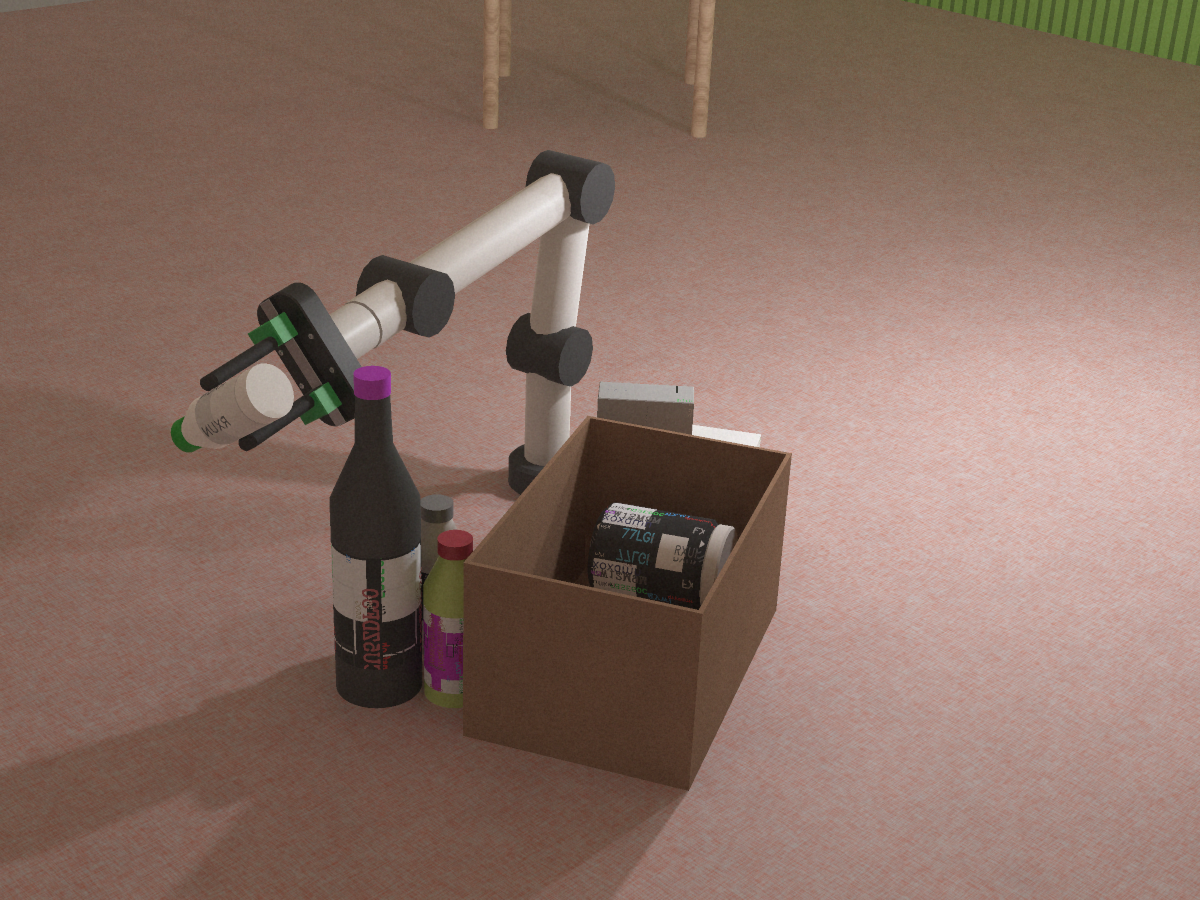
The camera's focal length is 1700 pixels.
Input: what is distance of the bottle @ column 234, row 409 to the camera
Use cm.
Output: 135
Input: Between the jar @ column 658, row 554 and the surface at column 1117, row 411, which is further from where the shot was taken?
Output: surface at column 1117, row 411
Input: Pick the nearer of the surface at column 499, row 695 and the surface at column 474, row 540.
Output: surface at column 499, row 695
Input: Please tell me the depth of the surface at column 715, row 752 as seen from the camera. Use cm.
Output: 143
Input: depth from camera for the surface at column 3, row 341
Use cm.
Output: 215
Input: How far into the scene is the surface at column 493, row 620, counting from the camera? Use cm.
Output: 138
